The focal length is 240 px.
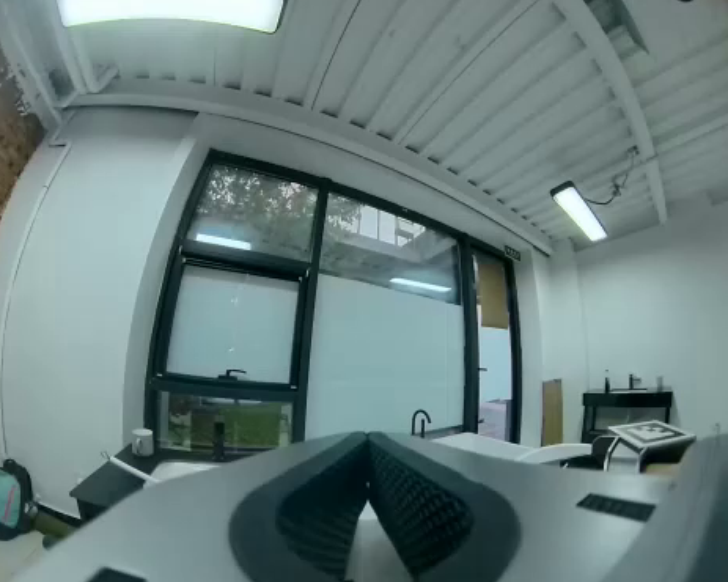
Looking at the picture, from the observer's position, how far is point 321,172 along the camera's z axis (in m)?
2.699

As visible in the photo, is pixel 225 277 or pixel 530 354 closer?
pixel 225 277

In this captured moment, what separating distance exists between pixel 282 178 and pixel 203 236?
1.089 meters

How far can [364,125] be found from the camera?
2.399 m

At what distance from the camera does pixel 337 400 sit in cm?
221.9

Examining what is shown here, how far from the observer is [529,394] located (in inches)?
133.60

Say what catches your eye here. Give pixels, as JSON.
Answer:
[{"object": "white cup", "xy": [145, 442]}, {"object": "brush", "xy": [112, 460]}]

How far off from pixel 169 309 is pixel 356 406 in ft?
6.503

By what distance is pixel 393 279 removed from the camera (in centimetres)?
290.1

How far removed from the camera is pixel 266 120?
2.063m

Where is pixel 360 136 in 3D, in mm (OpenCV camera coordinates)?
(-46, -1733, 2415)

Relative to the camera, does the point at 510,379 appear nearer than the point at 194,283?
No

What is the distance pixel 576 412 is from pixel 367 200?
16.447ft

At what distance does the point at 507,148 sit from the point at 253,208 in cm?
301.0

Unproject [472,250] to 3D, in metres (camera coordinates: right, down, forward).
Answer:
(1.811, -0.696, 3.738)

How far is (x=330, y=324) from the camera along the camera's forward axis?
2388mm

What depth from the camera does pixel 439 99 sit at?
78.94 inches
